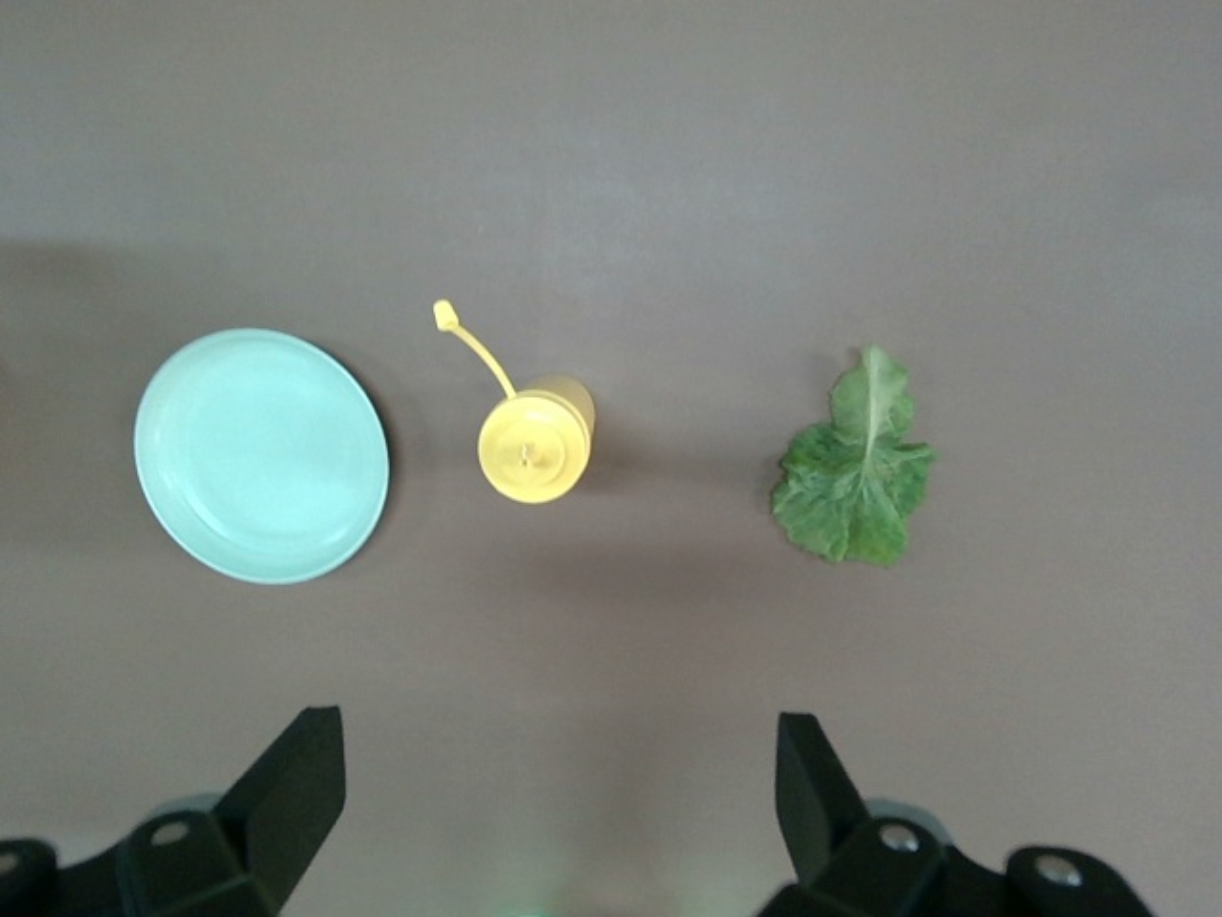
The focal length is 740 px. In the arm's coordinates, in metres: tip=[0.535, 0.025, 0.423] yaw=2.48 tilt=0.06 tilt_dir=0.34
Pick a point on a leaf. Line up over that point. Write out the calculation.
Leaf: at (850, 488)
Where the gripper would land: (613, 448)
Gap right in the picture ~ 0.181 m
Gap up in the picture ~ -0.030 m
Picture right, in the arm's axes = (cos(yaw), sin(yaw)) = (cos(2.48), sin(2.48)) = (-0.789, 0.614)
Picture up, in the arm's axes = (-sin(yaw), cos(yaw)) = (-0.614, -0.789)
Move = gap right * picture right + gap up * picture up = 0.181 * (-0.789, 0.614) + (-0.030) * (-0.614, -0.789) = (-0.124, 0.135) m
Goal = tip + move = (0.535, 0.025) + (-0.124, 0.135) = (0.411, 0.160) m
Length of the move = sqrt((-0.124)**2 + 0.135**2) = 0.183 m
Lined up before the move (within 0.02 m)? 0.183 >= 0.02, so no
